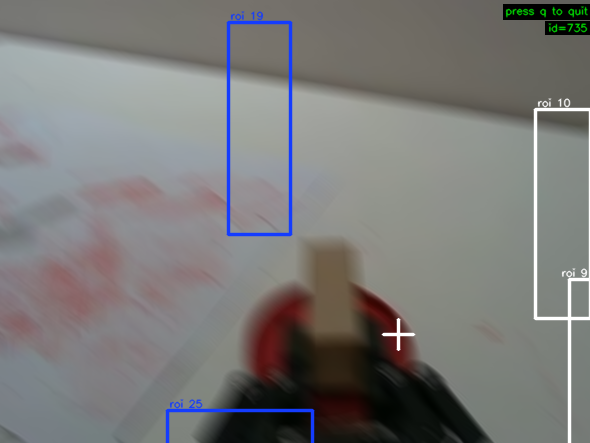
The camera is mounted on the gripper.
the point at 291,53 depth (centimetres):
42.6
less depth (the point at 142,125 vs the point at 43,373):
point at 43,373
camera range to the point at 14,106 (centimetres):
39.4
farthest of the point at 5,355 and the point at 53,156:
point at 53,156
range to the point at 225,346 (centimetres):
23.0
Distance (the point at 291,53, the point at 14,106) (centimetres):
22.7
